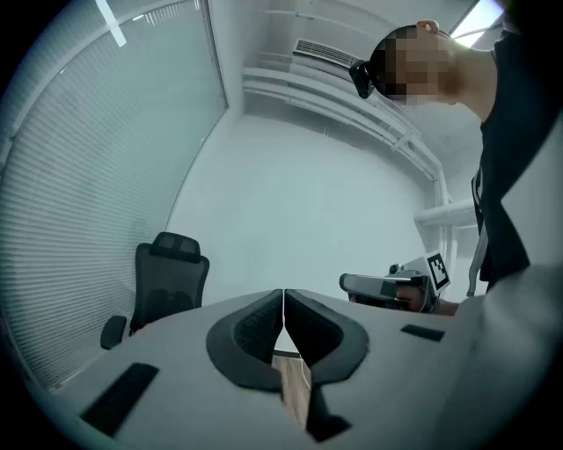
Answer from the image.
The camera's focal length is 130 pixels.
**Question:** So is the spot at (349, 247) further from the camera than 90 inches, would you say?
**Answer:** no

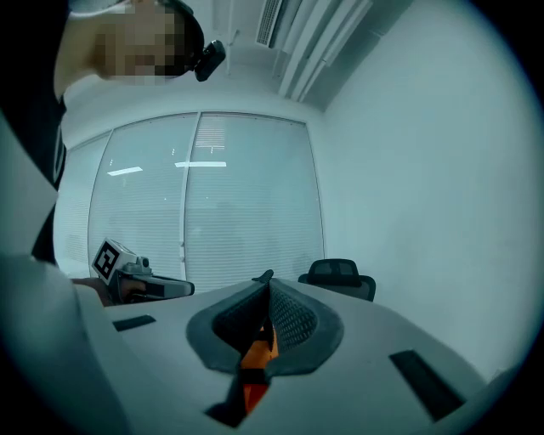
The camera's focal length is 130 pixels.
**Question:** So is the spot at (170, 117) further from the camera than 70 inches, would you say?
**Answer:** no

